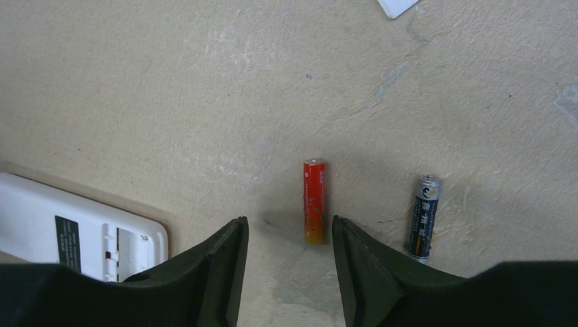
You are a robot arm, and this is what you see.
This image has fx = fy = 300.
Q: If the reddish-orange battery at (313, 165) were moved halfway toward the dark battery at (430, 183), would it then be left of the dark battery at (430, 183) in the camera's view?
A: Yes.
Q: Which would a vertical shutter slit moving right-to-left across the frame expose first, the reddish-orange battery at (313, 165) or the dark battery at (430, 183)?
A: The dark battery.
